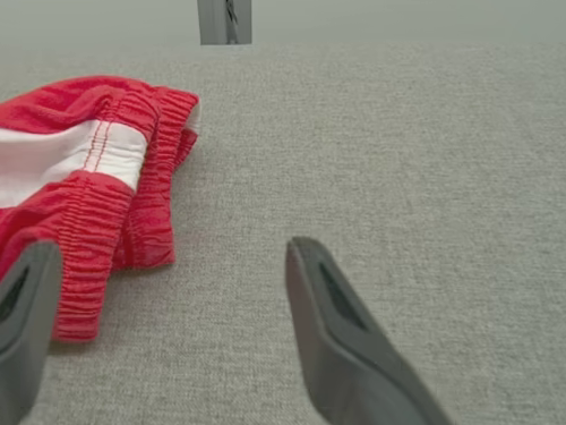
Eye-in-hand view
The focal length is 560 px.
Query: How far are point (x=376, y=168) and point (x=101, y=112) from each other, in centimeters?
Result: Point (x=101, y=112) lies at a distance from point (x=376, y=168) of about 13.2 cm.
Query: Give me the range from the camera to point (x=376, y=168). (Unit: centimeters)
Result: Point (x=376, y=168) is at a depth of 27.0 cm.
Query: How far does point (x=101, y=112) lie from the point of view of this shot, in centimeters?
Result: The z-distance from the camera to point (x=101, y=112) is 19.3 cm.
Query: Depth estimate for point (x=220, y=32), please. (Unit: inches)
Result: Along the camera's viewing axis, point (x=220, y=32) is 27.5 in out.
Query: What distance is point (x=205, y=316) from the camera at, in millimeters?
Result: The z-distance from the camera to point (x=205, y=316) is 194 mm.
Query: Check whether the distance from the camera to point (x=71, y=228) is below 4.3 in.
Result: No
